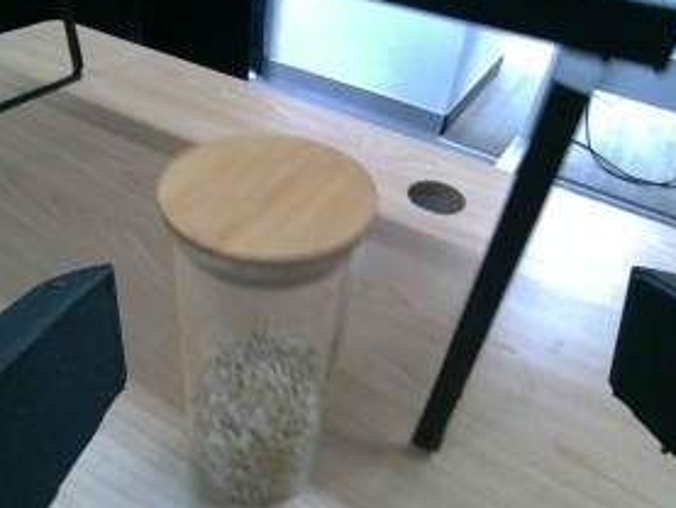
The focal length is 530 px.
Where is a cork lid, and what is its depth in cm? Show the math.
Location: (267, 199)
Edges: (159, 199), (377, 199)
Span in the image = 377 - 159 = 218 px
True span: about 6.6 cm
Distance from the camera = focal length * true span / span in the image = 530 * 6.6 / 218 = 16.0 cm
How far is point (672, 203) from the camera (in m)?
1.688
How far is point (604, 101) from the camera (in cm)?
223.3
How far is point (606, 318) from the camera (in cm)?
36.1
